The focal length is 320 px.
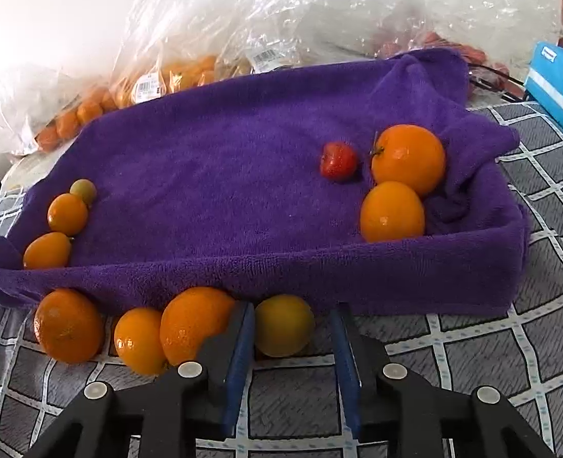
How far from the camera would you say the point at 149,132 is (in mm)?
276

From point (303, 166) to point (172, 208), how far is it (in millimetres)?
92

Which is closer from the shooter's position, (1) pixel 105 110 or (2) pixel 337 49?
(2) pixel 337 49

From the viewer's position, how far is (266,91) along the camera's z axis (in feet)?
0.86

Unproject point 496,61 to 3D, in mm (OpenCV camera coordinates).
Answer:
(237, -188, 254)

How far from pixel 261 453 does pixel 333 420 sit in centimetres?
3.1

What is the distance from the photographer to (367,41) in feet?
0.87

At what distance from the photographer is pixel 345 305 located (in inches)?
4.34

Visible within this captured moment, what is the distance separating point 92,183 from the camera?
23.0cm

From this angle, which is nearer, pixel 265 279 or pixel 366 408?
pixel 366 408

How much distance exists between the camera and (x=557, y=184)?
148 mm

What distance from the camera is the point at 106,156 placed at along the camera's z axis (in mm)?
267

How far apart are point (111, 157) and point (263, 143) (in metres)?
0.15

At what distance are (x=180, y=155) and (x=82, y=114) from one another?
0.26 meters

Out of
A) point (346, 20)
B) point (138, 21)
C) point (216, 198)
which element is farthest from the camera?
point (138, 21)

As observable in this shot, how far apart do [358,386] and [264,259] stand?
6.1 cm

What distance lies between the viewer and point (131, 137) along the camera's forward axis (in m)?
0.28

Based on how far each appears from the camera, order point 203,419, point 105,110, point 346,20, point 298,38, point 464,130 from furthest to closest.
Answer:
point 105,110
point 298,38
point 346,20
point 464,130
point 203,419

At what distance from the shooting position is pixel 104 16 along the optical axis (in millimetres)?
345

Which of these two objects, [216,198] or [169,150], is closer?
[216,198]

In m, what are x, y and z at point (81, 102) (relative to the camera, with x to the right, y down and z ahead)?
(-0.297, -0.186, 0.368)

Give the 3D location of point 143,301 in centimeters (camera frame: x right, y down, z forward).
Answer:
(-6.4, 3.3, 13.4)

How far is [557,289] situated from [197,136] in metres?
0.28
